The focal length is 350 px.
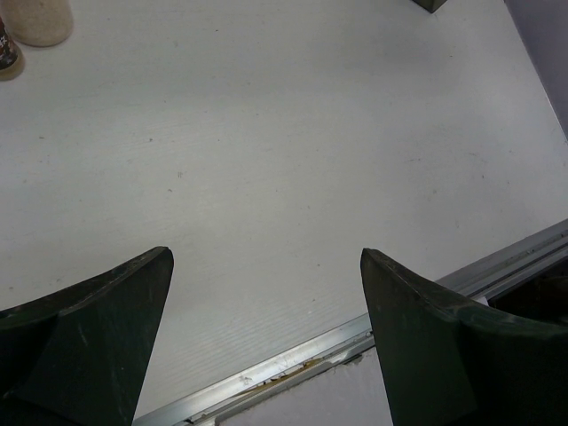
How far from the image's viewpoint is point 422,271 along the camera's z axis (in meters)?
0.430

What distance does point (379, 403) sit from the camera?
14.55 inches

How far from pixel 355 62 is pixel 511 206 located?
312 mm

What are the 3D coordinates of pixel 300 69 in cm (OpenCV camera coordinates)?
(2.9, -18.2, 43.2)

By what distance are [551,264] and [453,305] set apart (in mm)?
562

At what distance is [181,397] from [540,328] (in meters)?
0.315

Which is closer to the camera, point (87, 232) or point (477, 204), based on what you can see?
point (87, 232)

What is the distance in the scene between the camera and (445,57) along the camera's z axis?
532 mm

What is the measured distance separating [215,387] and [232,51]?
1.184ft

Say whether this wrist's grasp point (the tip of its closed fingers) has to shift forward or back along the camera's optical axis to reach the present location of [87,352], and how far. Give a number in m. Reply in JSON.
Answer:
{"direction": "back", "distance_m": 0.063}

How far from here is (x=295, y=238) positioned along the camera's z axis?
1.247 feet

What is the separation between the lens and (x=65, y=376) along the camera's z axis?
77 millimetres

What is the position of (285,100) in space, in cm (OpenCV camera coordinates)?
(1.0, -13.7, 41.4)

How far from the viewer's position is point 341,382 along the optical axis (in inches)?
14.17

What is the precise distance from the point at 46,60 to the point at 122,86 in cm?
7.0

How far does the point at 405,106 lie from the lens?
18.84 inches

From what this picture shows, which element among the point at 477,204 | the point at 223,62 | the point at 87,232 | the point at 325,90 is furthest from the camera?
the point at 477,204

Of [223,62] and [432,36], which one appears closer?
[223,62]

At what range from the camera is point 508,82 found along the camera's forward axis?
57.2 cm

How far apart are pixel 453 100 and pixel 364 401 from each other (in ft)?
1.422

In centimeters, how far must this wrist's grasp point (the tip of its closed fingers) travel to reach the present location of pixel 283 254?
22.4

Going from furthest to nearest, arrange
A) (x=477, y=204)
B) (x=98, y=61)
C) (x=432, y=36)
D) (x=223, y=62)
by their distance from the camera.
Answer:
(x=432, y=36) > (x=477, y=204) > (x=223, y=62) > (x=98, y=61)

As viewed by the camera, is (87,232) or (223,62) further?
(223,62)

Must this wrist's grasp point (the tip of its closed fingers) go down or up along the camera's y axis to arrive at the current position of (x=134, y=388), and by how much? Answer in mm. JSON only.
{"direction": "down", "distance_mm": 40}

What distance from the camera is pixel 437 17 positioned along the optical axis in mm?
545

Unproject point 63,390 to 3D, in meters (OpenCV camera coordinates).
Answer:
(-0.048, 0.039, 0.077)

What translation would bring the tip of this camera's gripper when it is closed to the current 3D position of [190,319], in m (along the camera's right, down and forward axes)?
(-0.076, 0.080, 0.176)
